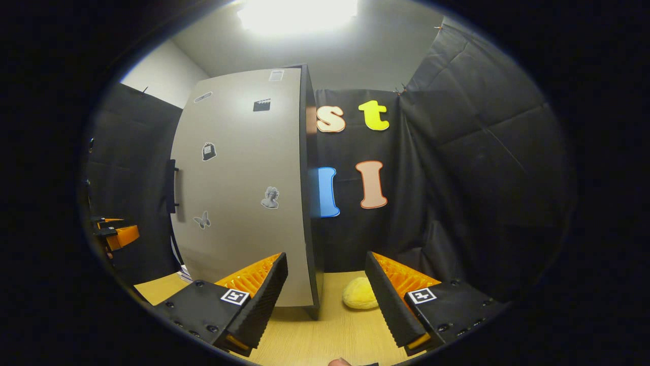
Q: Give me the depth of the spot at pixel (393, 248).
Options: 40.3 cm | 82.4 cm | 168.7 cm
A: 82.4 cm
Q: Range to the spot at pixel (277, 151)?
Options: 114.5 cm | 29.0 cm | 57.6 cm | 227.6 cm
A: 29.0 cm
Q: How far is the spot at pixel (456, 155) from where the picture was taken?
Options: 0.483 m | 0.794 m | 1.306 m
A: 0.483 m
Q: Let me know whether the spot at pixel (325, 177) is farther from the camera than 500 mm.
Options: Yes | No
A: Yes
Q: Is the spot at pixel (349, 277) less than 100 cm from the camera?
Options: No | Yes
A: Yes
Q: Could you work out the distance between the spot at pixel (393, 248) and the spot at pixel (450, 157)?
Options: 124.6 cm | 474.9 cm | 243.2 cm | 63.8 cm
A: 63.8 cm
